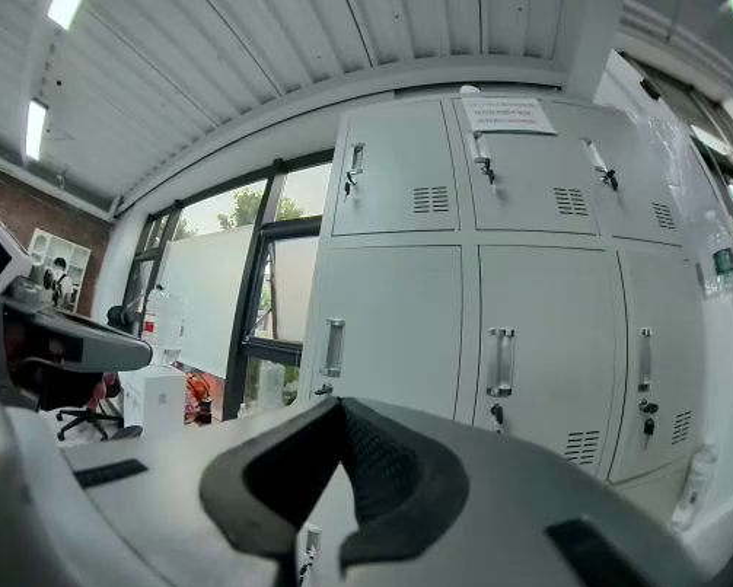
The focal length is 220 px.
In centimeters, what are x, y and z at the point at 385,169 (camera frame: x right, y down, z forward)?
(4.7, -28.0, 45.8)

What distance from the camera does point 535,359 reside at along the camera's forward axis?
0.994ft

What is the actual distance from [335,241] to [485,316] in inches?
12.53

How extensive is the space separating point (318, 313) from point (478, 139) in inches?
20.65

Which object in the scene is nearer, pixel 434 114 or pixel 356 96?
pixel 434 114

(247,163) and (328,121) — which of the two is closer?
(328,121)

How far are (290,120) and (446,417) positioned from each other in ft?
6.147

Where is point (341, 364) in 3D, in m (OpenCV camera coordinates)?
(-0.043, 0.129, 0.385)

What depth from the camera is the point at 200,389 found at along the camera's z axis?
132.3 cm

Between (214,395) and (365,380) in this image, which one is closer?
(365,380)

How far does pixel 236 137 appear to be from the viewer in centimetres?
137.1

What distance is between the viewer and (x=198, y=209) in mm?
1886

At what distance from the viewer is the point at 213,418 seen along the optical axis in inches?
50.11

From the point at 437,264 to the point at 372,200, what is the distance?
19.8cm

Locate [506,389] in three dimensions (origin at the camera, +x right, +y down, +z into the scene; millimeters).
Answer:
(221, 151, 306)

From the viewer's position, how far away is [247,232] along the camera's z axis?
155.9 centimetres

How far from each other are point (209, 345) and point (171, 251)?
132.7 cm

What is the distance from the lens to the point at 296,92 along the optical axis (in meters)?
1.183

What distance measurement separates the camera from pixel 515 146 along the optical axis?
385mm

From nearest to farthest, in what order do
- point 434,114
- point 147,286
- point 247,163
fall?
1. point 434,114
2. point 247,163
3. point 147,286

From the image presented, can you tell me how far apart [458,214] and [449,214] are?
0.055 feet

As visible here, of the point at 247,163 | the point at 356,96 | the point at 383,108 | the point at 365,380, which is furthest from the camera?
the point at 247,163

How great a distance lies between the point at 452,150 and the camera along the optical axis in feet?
1.388
